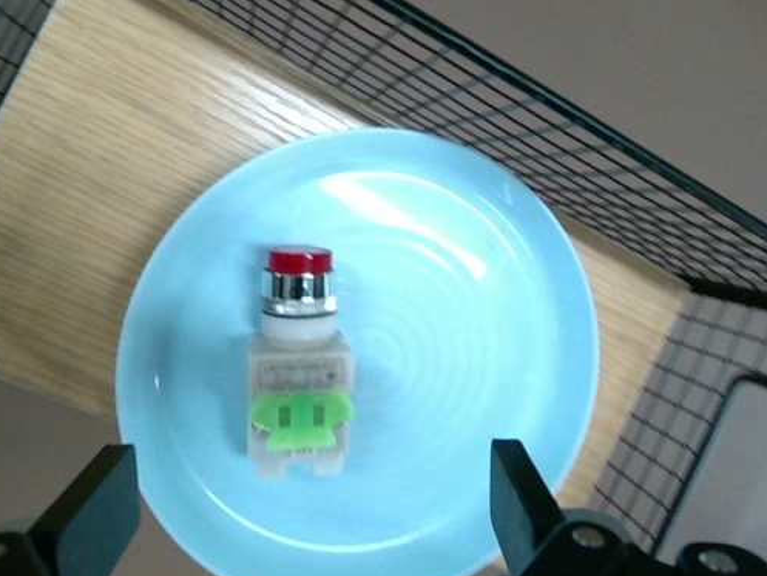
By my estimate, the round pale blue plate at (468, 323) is 251 mm from the camera.
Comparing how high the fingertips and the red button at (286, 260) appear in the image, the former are lower.
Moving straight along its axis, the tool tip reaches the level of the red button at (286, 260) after 53 mm.
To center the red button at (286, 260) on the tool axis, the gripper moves 14 mm left and 47 mm up.
